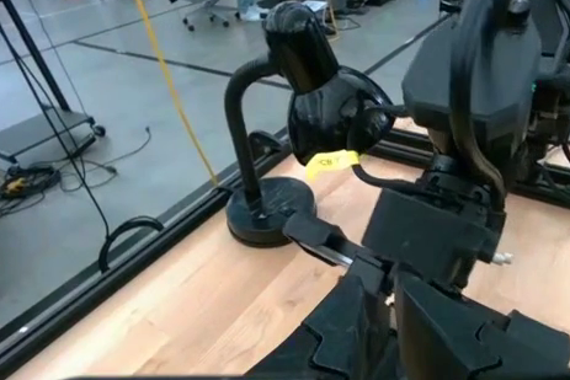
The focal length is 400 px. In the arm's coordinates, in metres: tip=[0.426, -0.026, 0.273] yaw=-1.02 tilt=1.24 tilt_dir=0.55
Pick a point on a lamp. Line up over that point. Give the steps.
Lamp: pixel (336, 91)
Spot straight below the gripper: below the picture
Error right in the picture ≈ -0.014 m
Error up in the picture ≈ 0.333 m
Picture right, in the arm's axes = (cos(yaw), sin(yaw)) = (cos(-1.02), sin(-1.02)) = (0.523, -0.852)
Picture up, in the arm's axes = (-sin(yaw), cos(yaw)) = (0.852, 0.523)
Move = error right · picture right + error up · picture up = -0.014 · (0.523, -0.852) + 0.333 · (0.852, 0.523) = (0.276, 0.186) m
Target = tip + move = (0.426, -0.026) + (0.276, 0.186) = (0.702, 0.160) m
Length of the move = √(0.276² + 0.186²) = 0.333 m
Lined up already (within 0.02 m)? 0.333 ≥ 0.02, so no
